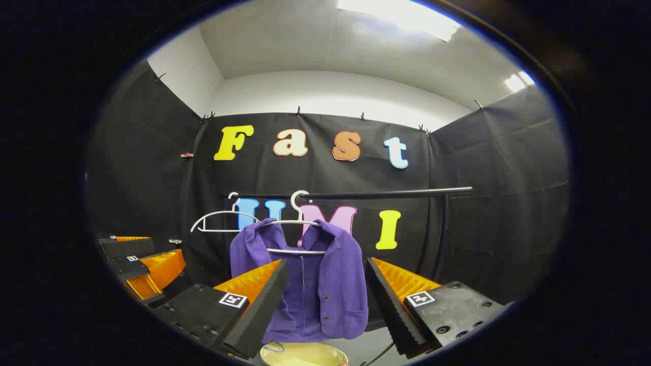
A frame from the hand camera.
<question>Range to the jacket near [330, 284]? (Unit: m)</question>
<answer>0.38 m</answer>
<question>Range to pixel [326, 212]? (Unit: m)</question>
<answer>0.95 m</answer>
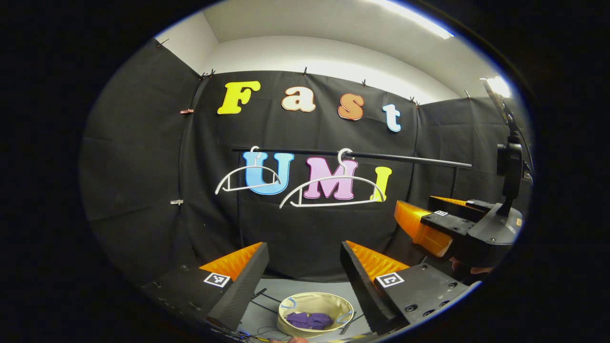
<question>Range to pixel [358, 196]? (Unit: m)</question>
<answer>1.02 m</answer>
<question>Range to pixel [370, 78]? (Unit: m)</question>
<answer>0.96 m</answer>
